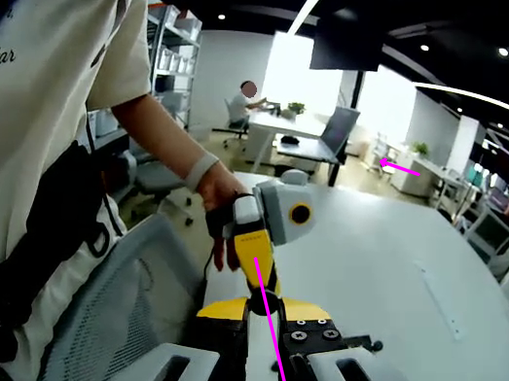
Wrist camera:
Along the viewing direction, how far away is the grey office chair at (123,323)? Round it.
Approx. 18 cm
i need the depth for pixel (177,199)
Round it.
Approx. 192 cm
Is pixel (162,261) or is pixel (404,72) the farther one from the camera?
Pixel (404,72)
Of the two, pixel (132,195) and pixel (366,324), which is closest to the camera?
Pixel (366,324)
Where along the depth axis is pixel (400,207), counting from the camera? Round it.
Approx. 81 cm
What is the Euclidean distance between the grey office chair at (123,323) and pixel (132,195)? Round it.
Approx. 181 cm
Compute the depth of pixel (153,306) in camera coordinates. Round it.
Approx. 25 cm
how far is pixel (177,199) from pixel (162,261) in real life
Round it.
Approx. 175 cm
